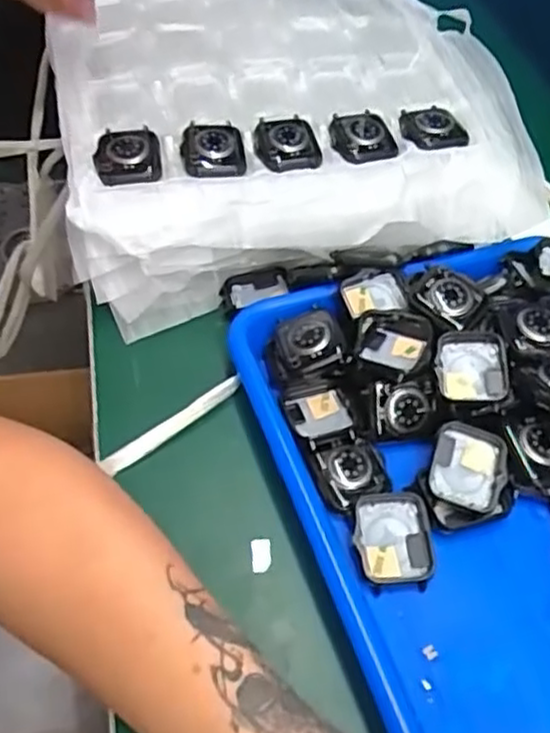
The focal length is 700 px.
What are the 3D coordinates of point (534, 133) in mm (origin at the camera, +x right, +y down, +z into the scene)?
(398, -358, 1037)

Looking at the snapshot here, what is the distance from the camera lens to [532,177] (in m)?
0.448

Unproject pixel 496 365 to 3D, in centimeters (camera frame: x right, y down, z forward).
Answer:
(12.2, -0.1, 38.1)

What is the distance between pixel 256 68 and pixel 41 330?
3.483 feet

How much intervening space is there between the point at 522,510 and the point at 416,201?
18.8 cm

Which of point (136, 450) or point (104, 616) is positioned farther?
point (136, 450)

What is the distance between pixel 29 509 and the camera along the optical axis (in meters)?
0.299

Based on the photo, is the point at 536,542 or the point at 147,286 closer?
the point at 536,542

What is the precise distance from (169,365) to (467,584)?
204 mm

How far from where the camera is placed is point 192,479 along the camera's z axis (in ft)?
1.245

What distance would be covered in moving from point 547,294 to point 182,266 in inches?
8.84

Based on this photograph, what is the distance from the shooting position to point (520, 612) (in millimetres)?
345

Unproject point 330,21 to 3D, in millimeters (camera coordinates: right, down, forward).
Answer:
(43, -266, 520)

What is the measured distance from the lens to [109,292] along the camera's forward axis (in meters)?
0.421

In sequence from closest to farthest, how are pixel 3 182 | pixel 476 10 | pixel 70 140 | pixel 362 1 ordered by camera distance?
1. pixel 70 140
2. pixel 362 1
3. pixel 476 10
4. pixel 3 182

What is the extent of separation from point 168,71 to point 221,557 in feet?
1.052

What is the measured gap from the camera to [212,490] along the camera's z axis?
1.236ft

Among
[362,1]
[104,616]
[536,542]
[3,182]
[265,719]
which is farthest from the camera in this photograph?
[3,182]

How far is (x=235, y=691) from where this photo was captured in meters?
0.244

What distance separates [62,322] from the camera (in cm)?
142.0

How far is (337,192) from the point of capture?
413 mm

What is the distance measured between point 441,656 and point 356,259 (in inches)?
8.73

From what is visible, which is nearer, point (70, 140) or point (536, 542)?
point (536, 542)
